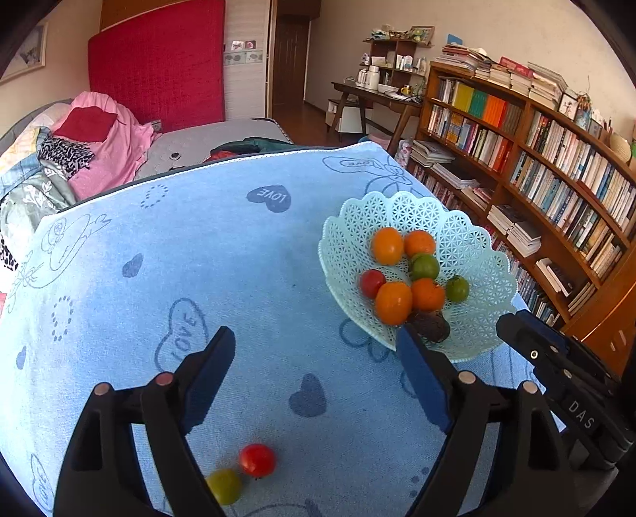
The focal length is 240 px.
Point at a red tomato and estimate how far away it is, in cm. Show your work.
Location: (372, 278)
Endpoints: (363, 293), (378, 270)
Span in the image = √((378 − 363)² + (293 − 270)²) = 27 px
Real span ≈ 2.7 cm
Depth = focal length × real span ÷ span in the image = 240 × 2.7 ÷ 27 = 24.0 cm
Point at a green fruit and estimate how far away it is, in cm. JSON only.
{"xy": [458, 288], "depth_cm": 22.7}
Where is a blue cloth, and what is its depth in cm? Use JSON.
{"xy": [129, 278], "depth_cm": 22.7}
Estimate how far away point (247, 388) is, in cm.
17.7
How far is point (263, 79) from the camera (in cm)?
248.9
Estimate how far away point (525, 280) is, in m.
0.997
